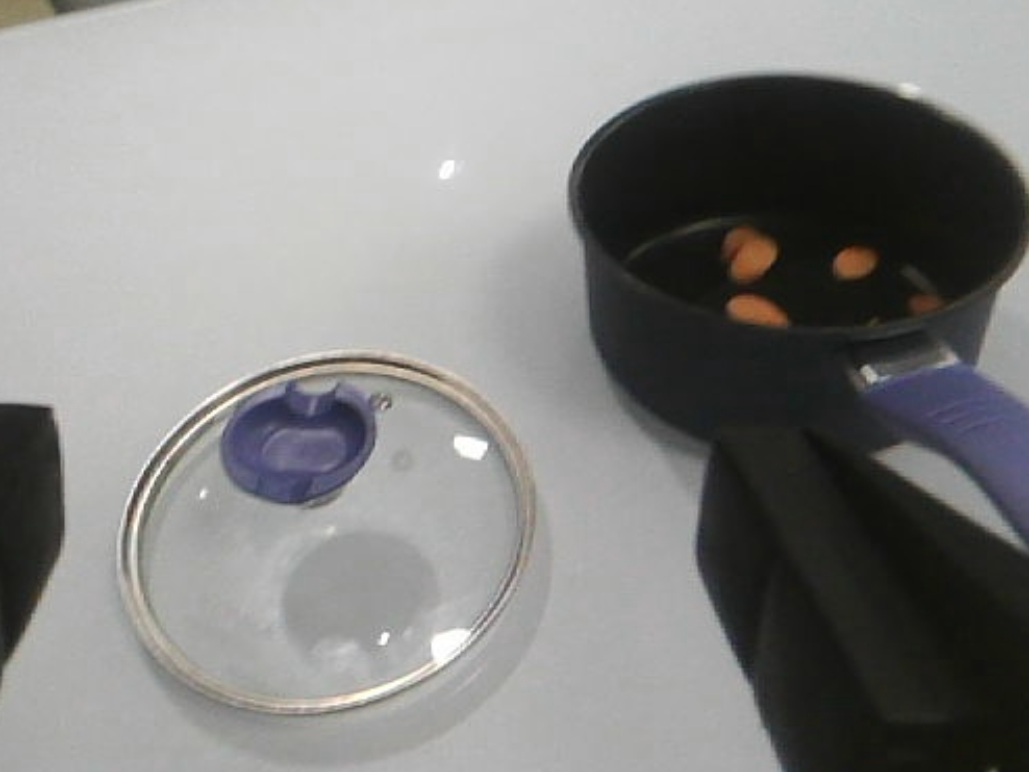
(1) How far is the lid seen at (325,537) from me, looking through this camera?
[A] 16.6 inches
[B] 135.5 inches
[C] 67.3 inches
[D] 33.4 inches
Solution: A
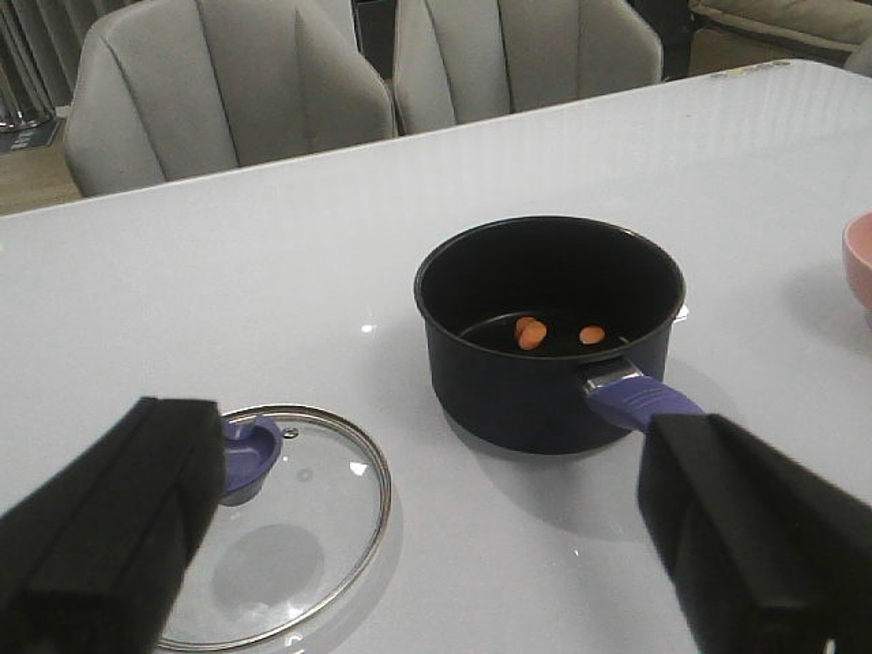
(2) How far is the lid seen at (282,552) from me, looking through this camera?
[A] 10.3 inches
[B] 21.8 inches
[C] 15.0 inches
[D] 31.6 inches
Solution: C
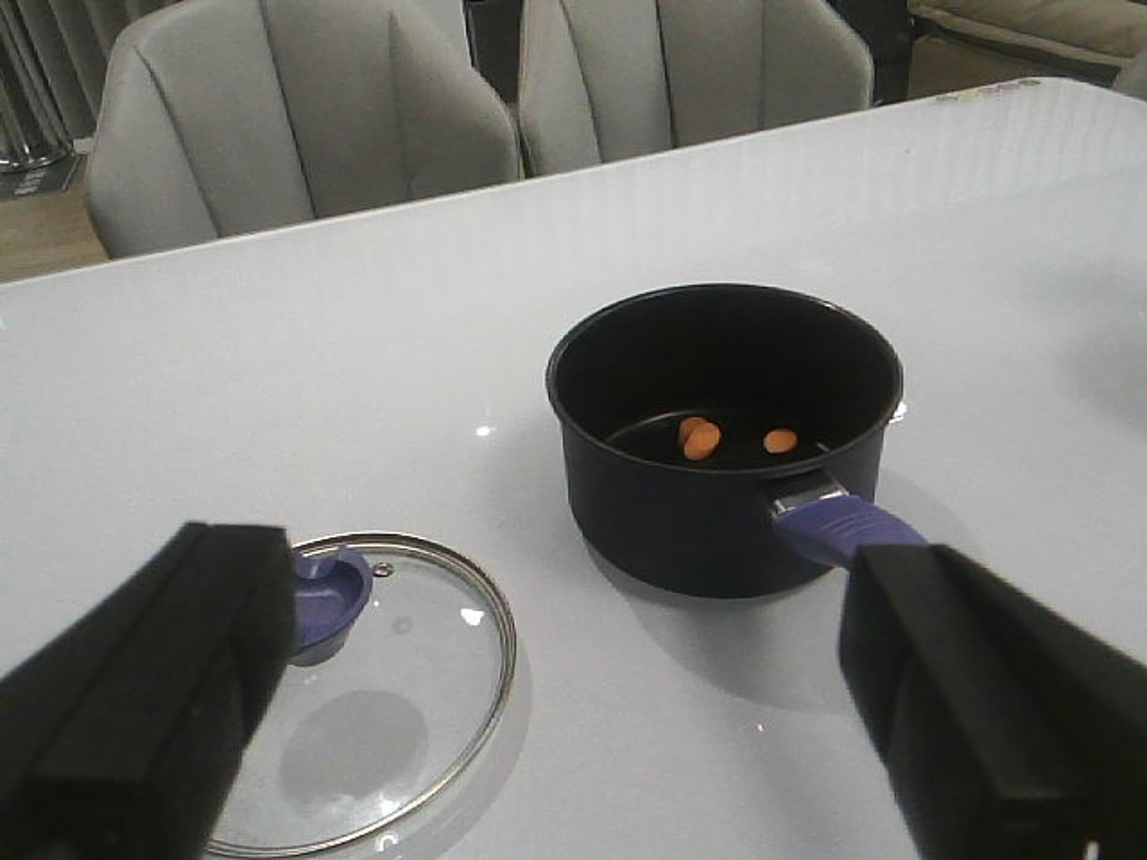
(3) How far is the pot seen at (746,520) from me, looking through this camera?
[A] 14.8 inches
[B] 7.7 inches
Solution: A
